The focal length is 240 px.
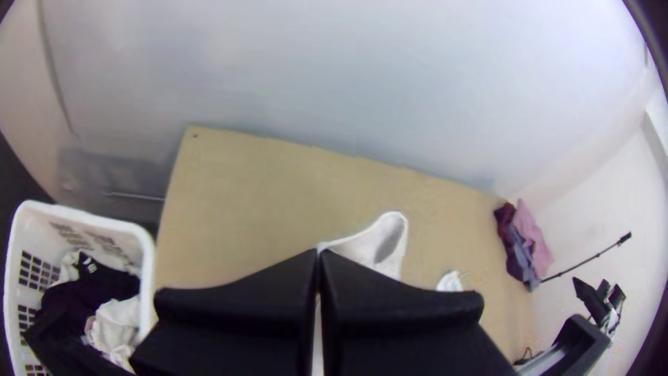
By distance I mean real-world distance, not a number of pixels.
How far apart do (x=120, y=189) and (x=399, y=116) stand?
86.5 centimetres

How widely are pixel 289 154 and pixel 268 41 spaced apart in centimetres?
23.5

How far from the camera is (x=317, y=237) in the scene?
0.426m

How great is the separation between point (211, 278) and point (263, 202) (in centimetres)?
16.3

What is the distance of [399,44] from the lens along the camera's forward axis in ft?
1.146

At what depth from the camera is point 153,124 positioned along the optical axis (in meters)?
0.430

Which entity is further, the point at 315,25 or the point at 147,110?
the point at 147,110

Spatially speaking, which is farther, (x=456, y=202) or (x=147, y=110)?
(x=456, y=202)

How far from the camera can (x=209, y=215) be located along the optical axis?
37.2 cm

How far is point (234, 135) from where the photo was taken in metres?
0.467

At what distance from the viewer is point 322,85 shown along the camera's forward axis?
0.425m

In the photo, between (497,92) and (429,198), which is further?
(429,198)

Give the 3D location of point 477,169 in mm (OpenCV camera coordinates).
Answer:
(585, -85, 733)

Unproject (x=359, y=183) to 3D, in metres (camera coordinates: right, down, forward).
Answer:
(0.093, -0.021, 0.527)

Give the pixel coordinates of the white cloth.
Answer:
[387, 241]

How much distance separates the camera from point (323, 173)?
50.2 cm

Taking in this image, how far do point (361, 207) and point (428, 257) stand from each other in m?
0.203

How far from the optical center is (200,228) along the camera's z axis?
355mm
